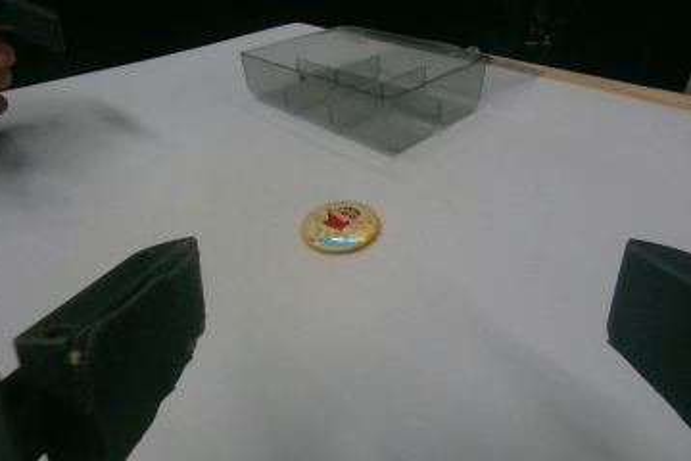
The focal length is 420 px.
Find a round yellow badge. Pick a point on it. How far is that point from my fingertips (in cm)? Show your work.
Where the fingertips would meet: at (395, 254), depth ~ 11.2 cm
Round yellow badge: at (340, 225), depth ~ 23.4 cm
Ahead = object depth - fingertip depth = 23.4 - 11.2 = 12.2 cm
Right of the fingertips ~ -2.1 cm
Down from the fingertips ~ -0.9 cm
Distance = sqrt(ahead**2 + right**2 + down**2) = sqrt(12.2**2 + (-2.1)**2 + (-0.9)**2) = 12.4 cm
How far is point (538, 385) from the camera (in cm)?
16.1
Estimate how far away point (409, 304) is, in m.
0.196
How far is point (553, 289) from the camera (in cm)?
20.0
